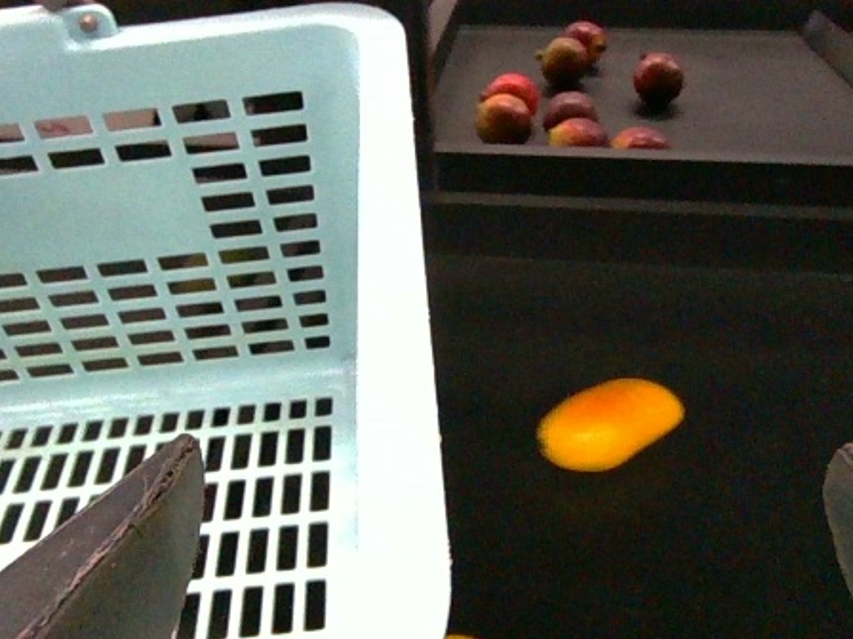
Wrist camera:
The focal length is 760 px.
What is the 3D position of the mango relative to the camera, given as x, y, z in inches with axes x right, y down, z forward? (4.4, 3.4, 21.0)
